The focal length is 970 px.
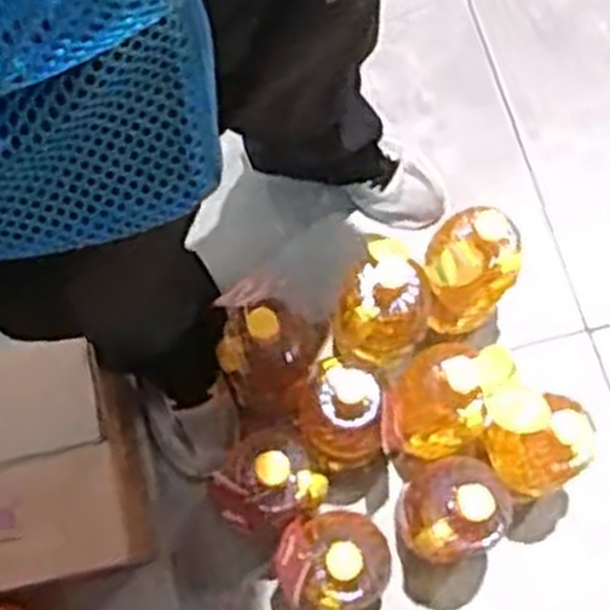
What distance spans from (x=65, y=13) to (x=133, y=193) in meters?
0.212

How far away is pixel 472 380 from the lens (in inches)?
40.22

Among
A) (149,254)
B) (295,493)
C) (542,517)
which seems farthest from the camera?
(542,517)

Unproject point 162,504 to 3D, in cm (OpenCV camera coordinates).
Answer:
(-18.6, 25.6, 127.5)

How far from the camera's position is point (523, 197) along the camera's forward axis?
1.390 meters

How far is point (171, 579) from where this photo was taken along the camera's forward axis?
1.254 metres

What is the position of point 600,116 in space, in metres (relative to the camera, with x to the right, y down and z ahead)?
(0.436, -0.279, 1.420)

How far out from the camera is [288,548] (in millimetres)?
1045

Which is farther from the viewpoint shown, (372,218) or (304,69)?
(372,218)

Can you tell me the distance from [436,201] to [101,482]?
1.929 feet

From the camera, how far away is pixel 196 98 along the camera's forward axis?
442mm

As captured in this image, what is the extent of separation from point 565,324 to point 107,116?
1.029m

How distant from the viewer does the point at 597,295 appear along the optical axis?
52.97 inches

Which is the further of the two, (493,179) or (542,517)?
(493,179)

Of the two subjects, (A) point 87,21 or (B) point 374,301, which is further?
(B) point 374,301

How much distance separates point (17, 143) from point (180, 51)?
0.263 ft

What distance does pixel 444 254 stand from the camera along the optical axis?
3.630ft

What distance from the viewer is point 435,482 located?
41.79 inches

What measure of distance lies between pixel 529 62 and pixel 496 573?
28.60 inches

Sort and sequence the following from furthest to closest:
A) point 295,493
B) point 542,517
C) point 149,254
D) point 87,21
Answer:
point 542,517 > point 295,493 > point 149,254 > point 87,21

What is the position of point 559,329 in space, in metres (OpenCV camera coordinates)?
(0.351, 0.032, 1.353)

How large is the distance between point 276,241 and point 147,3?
1117 mm

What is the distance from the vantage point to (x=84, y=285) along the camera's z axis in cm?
68.2
